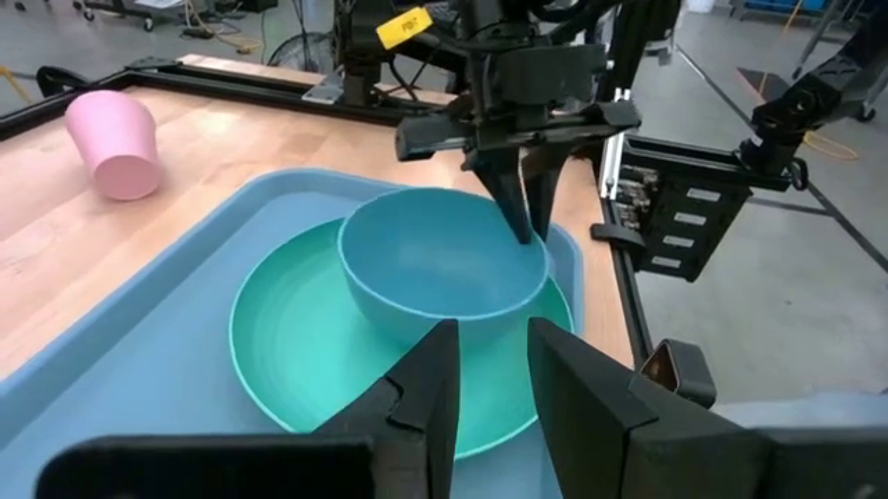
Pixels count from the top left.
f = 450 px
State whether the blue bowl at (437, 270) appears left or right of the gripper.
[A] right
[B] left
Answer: B
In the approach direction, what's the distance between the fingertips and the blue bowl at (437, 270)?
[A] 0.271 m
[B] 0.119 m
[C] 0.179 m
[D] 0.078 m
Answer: A
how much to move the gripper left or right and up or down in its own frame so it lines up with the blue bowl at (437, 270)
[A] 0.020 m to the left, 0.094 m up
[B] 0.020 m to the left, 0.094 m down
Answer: B
